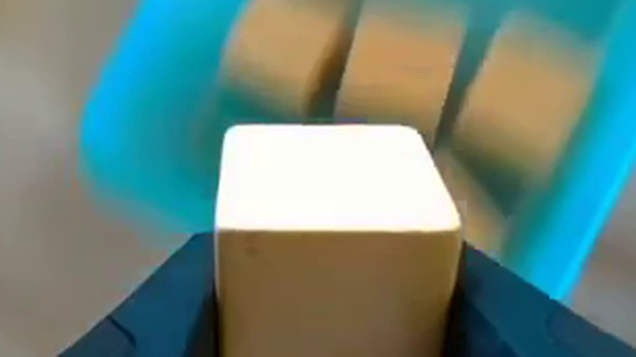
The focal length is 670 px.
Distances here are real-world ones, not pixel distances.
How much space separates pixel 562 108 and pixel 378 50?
0.054 metres

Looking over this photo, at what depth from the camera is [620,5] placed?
221 millimetres

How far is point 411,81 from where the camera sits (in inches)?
7.90

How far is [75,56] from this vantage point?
0.804ft

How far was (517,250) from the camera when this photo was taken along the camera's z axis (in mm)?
206

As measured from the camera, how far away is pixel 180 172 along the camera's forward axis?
0.224m

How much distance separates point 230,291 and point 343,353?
0.055 ft

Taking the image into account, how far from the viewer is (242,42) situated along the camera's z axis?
20.6cm

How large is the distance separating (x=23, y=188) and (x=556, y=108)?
0.614ft

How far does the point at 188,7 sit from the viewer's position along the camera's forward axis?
0.214 m

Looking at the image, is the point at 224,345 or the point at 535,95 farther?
the point at 535,95

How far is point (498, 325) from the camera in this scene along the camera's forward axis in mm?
75

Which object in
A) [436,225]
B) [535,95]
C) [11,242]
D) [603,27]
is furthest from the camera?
[11,242]

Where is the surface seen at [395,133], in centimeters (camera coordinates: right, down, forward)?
(1.1, -0.7, 10.3)

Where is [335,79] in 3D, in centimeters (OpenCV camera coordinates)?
(0.5, -3.1, 21.1)

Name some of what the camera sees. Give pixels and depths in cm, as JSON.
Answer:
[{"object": "orange block", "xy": [329, 289], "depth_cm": 8.2}]

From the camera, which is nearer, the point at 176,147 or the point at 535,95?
the point at 535,95

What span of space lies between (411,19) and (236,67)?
5.6 centimetres
